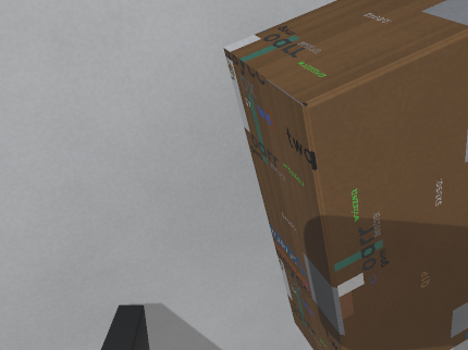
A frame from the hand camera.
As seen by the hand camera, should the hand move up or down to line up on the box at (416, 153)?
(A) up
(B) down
(A)
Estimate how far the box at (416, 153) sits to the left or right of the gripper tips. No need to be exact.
Right 1 centimeter
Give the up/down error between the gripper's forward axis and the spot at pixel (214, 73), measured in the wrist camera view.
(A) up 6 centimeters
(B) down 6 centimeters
(A)
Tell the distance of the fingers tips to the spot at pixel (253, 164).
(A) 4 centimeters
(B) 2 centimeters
(A)
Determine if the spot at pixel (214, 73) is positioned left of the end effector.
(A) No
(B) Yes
(B)
